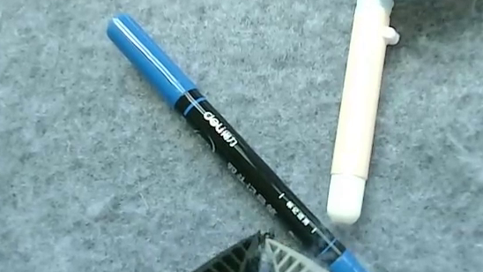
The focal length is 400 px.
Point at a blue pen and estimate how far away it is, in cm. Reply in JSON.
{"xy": [179, 91], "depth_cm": 14.0}
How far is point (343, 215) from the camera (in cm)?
13.1
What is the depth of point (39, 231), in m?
0.151
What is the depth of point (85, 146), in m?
0.154
